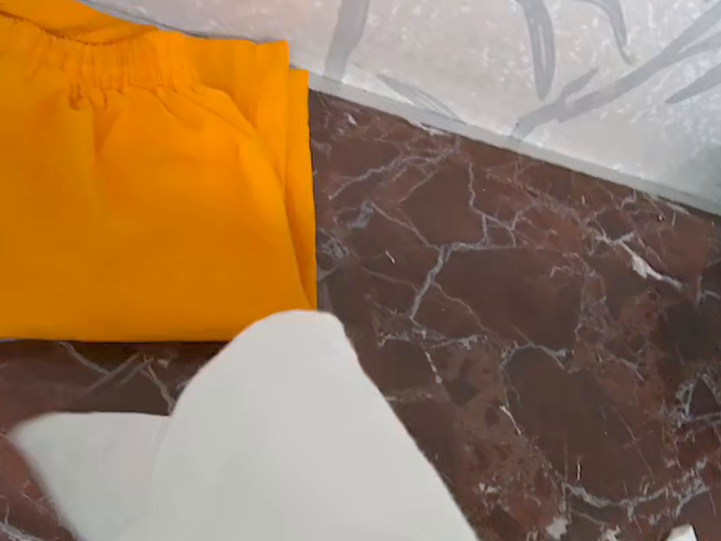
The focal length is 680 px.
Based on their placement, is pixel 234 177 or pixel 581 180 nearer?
pixel 234 177

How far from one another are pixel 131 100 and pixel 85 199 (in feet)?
0.312

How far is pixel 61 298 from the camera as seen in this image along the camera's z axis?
484 millimetres

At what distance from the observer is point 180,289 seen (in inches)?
20.08

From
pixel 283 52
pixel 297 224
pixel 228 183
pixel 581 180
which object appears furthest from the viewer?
pixel 581 180

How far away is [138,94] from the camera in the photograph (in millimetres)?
565

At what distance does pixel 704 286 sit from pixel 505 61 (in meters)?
0.315

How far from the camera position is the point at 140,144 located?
1.821ft

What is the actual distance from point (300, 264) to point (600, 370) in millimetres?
286

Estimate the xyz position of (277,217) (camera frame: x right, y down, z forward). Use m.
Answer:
(-0.056, -0.035, 0.542)

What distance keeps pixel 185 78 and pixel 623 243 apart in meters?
0.440

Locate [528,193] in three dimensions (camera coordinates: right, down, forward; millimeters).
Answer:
(177, -73, 690)

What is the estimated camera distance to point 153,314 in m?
0.498

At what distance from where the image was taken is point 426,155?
0.677m

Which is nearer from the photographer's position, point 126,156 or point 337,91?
point 126,156

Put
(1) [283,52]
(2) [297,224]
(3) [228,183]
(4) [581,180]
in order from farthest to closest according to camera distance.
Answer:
1. (4) [581,180]
2. (1) [283,52]
3. (2) [297,224]
4. (3) [228,183]

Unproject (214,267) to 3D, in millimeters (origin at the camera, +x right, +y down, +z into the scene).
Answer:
(-98, 0, 524)

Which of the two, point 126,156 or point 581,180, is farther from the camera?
point 581,180

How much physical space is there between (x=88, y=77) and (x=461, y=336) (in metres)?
0.339

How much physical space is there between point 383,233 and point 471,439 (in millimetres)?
189

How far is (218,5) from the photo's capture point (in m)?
0.667

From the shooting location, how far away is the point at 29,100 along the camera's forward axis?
0.534 metres

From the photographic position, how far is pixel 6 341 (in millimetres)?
504
